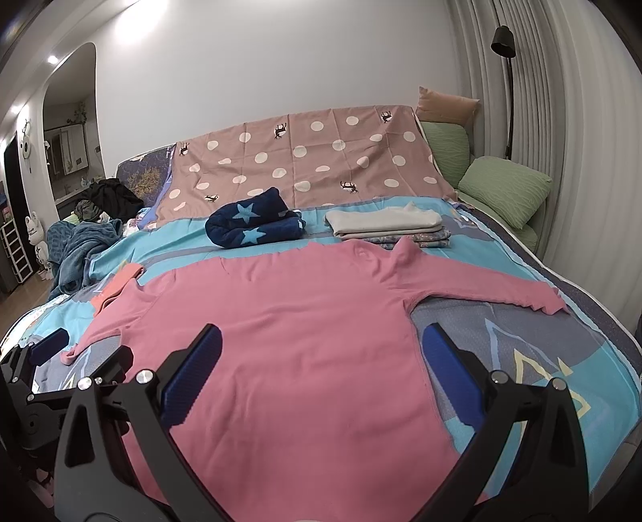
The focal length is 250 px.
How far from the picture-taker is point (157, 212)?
1.017 meters

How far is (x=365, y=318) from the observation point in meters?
0.285

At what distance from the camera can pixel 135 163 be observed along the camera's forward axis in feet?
3.909

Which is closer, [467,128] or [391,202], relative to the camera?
[391,202]

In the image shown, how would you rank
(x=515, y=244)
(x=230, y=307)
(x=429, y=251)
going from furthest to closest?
(x=515, y=244), (x=429, y=251), (x=230, y=307)

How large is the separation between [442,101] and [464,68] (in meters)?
0.437

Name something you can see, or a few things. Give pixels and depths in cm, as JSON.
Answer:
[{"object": "navy star blanket", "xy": [252, 224], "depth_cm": 54.4}, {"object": "patterned bedspread", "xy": [521, 349], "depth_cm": 20.6}]

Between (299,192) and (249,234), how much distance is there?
19.68 inches

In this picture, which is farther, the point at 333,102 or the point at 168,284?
the point at 333,102

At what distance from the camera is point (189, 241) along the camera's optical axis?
2.522 feet

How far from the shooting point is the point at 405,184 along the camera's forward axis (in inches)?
40.69

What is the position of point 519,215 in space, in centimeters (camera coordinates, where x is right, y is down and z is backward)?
(79.2, -15.8, -74.4)

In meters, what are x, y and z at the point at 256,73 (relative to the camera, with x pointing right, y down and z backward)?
(-0.390, -1.084, -1.145)

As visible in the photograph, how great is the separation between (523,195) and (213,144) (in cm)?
156.5

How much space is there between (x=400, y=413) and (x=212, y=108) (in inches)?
64.23

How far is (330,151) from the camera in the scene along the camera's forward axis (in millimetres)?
1177

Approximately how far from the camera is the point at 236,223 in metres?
0.533

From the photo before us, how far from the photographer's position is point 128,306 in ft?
1.077
